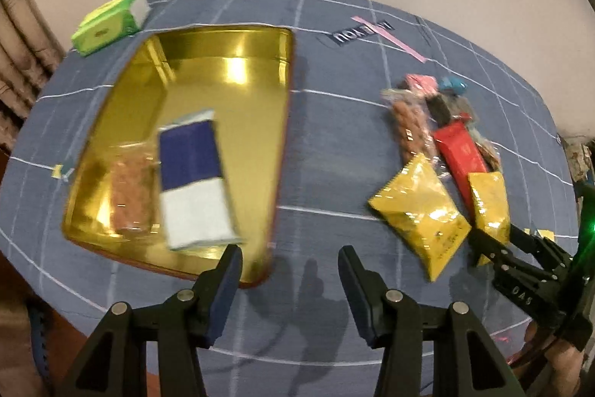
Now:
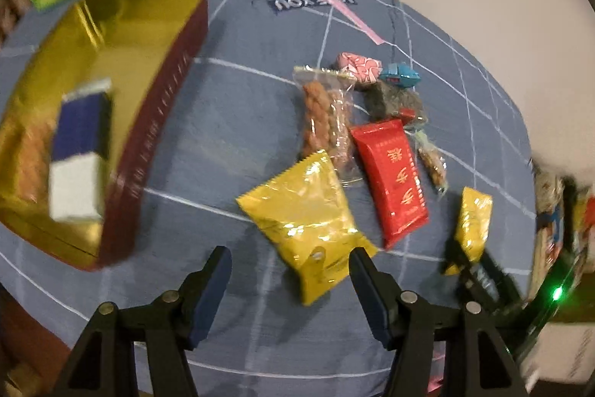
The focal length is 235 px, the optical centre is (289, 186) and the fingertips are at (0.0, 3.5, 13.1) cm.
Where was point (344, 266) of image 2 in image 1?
[453, 242]
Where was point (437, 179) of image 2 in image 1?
[494, 164]
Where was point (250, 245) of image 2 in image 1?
[381, 239]
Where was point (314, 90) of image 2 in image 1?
[402, 107]
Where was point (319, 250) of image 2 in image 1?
[439, 230]
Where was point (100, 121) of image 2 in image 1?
[214, 147]
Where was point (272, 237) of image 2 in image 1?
[401, 228]
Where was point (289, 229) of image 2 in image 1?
[415, 218]
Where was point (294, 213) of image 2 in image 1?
[414, 205]
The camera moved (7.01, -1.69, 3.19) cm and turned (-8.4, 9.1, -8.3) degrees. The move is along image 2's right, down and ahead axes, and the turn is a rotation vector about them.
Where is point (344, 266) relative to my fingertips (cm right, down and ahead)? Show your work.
Same point in image 1: (453, 242)
Lens distortion: too large to triangulate
Depth by eye ≈ 16.4 cm
Right of the camera ≈ 4.1 cm
Down from the camera ≈ 5.9 cm
Offset = (right, down, depth) - fingertips = (4.1, 5.9, 16.4) - (0.0, 3.5, 13.1) = (4.1, 2.4, 3.3) cm
Between the fingers? no
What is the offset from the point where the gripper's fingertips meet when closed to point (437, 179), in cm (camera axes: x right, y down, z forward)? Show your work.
Same point in image 1: (494, 164)
Lens distortion: too large to triangulate
Depth by eye ≈ 21.0 cm
Right of the camera ≈ 15.5 cm
Down from the camera ≈ -0.8 cm
Offset = (right, down, depth) - fingertips = (15.5, -0.8, 21.0) - (0.0, 3.5, 13.1) = (15.5, -4.3, 7.9) cm
Between the fingers? no
